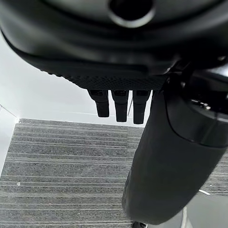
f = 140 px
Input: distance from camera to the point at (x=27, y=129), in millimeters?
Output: approx. 575 mm
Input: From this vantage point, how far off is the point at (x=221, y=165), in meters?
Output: approx. 0.526 m
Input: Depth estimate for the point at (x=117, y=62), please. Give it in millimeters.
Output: approx. 56 mm
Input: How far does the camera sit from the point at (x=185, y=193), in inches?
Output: approx. 2.4 in
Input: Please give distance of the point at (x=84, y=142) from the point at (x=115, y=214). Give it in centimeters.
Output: approx. 26.7 cm
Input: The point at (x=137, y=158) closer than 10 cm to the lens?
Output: yes
